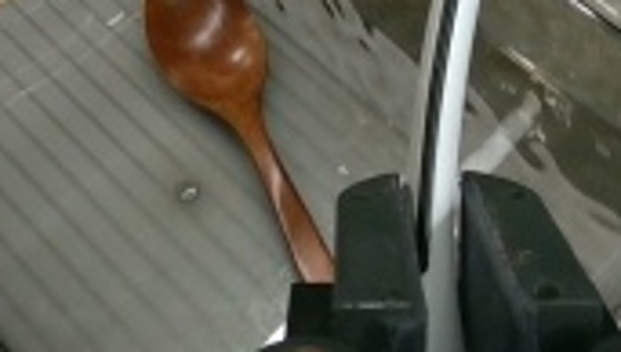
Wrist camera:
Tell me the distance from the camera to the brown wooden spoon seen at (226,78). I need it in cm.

roughly 28.5 centimeters

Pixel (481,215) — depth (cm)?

roughly 8.9 centimeters

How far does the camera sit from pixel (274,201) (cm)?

roughly 27.0 centimeters

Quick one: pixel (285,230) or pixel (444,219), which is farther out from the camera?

pixel (285,230)

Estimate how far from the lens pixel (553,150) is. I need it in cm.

roughly 23.2 centimeters

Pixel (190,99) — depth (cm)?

roughly 29.0 centimeters

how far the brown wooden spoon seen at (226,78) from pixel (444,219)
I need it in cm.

roughly 19.9 centimeters

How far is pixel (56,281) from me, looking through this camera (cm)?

roughly 26.0 centimeters

